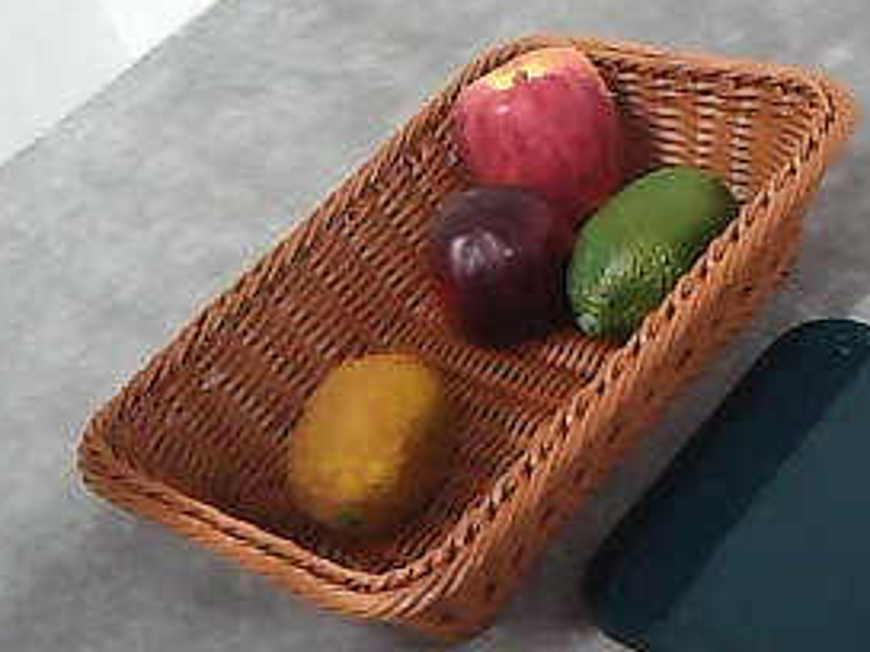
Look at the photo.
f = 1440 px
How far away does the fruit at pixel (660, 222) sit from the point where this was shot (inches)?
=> 21.2 in
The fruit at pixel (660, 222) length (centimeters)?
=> 7.4 cm
